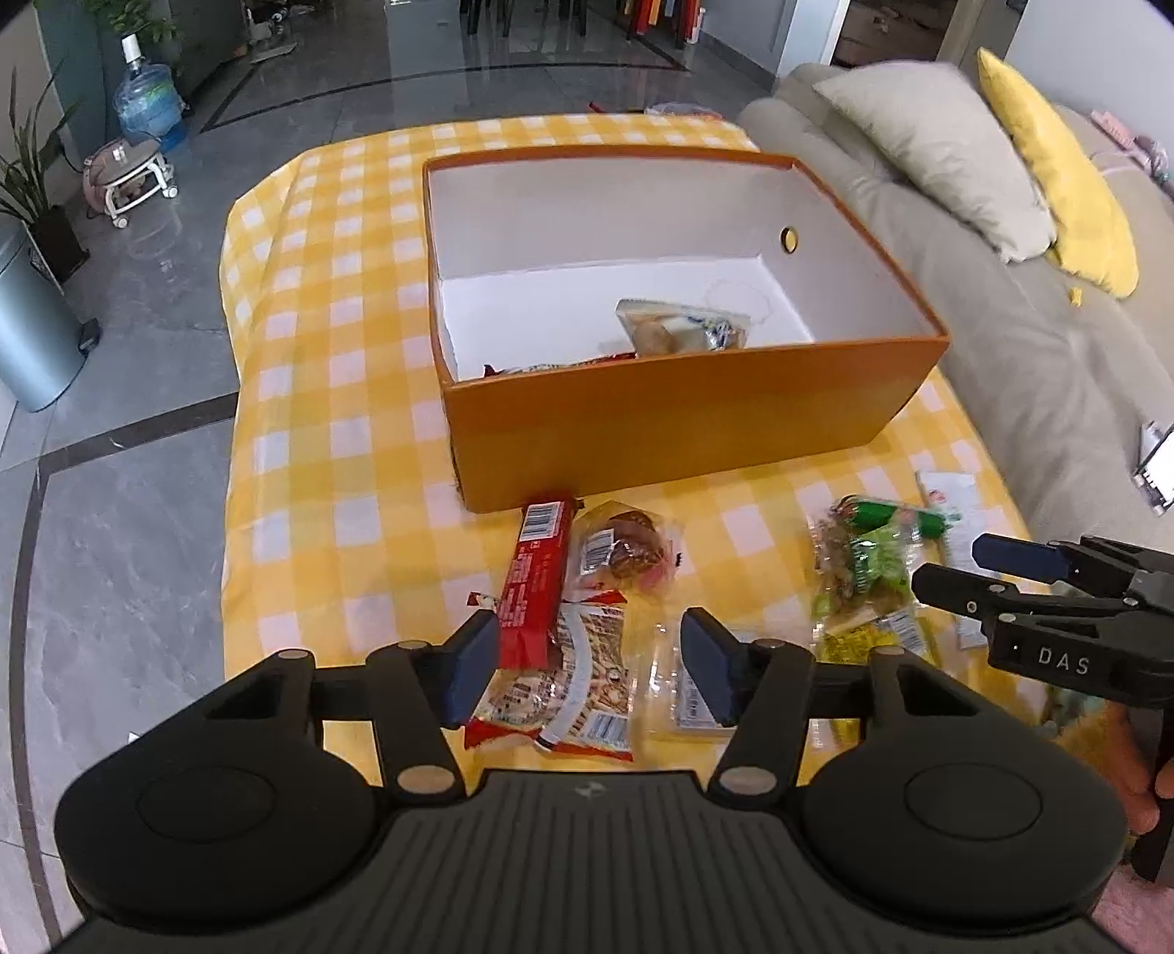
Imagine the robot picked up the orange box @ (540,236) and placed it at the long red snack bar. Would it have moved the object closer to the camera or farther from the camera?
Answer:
closer
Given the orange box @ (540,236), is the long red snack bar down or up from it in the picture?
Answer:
down
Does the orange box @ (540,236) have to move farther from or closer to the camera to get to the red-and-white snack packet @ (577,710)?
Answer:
closer
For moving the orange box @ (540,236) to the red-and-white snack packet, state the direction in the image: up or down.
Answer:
down
